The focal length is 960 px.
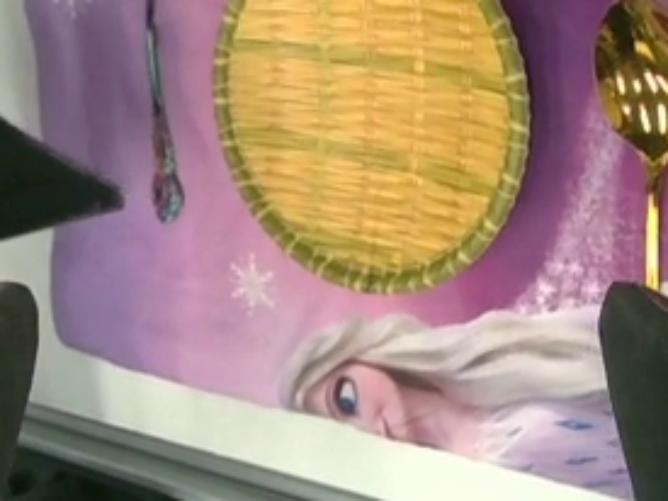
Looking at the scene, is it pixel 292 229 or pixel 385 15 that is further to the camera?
pixel 292 229

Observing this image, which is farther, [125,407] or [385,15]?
[125,407]

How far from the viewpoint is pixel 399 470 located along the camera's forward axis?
50.3 centimetres

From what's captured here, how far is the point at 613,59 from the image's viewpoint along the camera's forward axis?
1.152ft

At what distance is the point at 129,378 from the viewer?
0.63 metres

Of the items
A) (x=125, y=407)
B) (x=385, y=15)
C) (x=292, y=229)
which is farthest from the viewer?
(x=125, y=407)

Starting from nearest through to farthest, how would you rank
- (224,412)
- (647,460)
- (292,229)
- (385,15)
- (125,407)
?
(647,460) < (385,15) < (292,229) < (224,412) < (125,407)

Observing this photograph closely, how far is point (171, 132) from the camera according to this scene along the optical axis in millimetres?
541

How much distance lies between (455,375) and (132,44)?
0.864 feet

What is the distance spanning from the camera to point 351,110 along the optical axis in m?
0.46

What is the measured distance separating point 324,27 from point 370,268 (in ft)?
0.39

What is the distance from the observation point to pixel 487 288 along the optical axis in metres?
0.44

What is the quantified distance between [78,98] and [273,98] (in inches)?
6.71

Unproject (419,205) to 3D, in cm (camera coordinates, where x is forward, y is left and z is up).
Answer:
(44.0, -3.9, 2.1)

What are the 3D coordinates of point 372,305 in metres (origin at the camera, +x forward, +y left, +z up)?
(0.484, -0.020, -0.026)

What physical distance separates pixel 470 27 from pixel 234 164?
15.5 cm

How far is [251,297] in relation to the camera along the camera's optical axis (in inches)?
21.13

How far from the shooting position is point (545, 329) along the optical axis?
42.5 centimetres

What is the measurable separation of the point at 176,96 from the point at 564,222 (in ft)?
0.78

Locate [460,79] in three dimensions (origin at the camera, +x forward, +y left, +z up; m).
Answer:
(0.409, -0.055, 0.075)

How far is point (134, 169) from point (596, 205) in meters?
0.29

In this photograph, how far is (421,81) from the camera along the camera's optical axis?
16.75 inches

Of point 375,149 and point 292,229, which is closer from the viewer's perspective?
point 375,149
